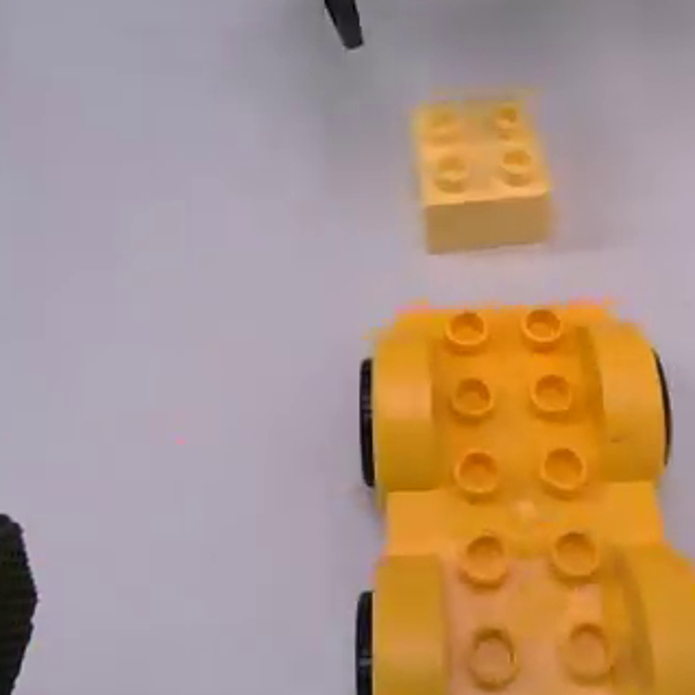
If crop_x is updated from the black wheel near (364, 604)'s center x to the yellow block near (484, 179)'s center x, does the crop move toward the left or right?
Right
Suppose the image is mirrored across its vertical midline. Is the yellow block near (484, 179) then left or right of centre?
Left
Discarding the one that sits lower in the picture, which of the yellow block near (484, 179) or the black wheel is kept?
The yellow block
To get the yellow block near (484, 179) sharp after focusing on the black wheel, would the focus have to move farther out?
Yes
